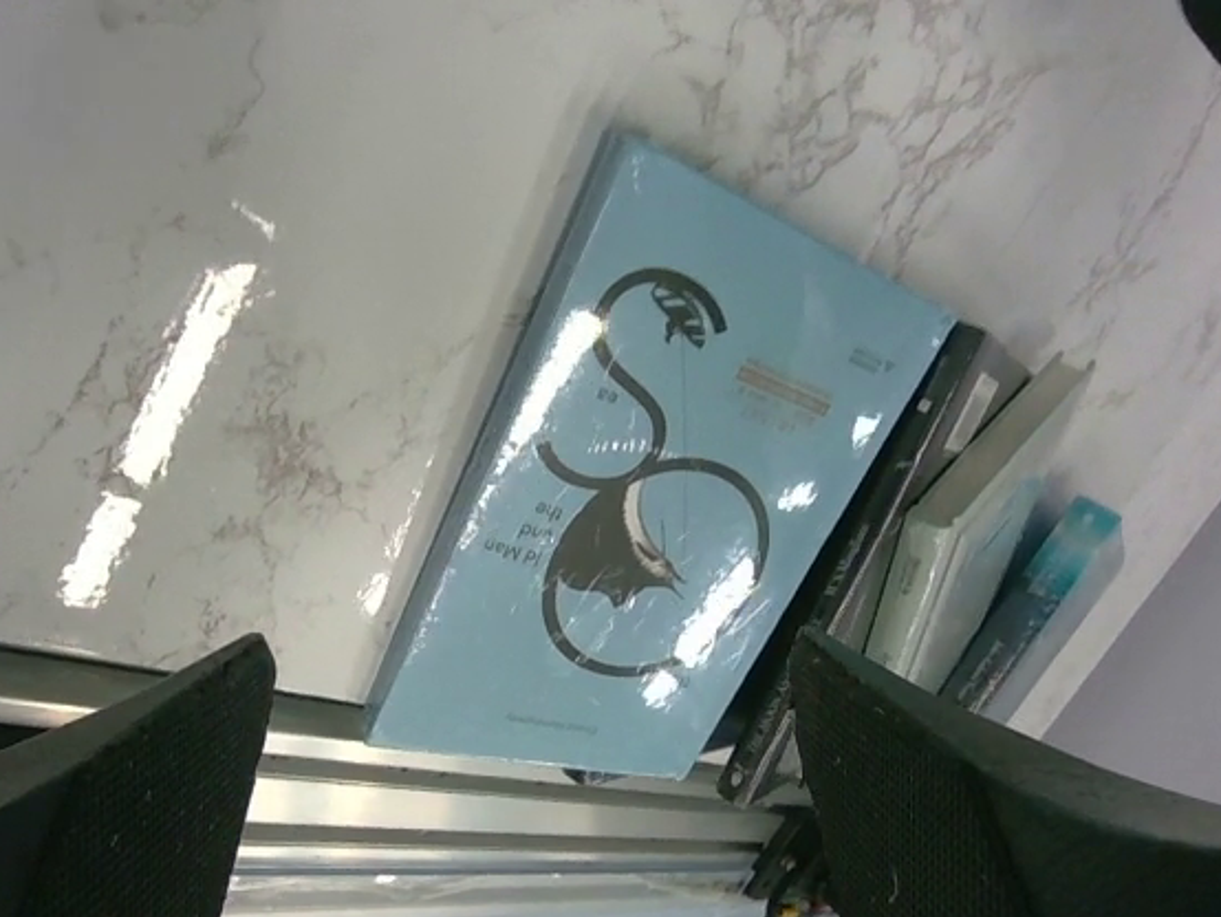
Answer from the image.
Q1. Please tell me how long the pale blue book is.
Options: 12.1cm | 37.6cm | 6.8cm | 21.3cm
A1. 21.3cm

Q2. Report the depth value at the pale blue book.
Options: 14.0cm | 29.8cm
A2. 29.8cm

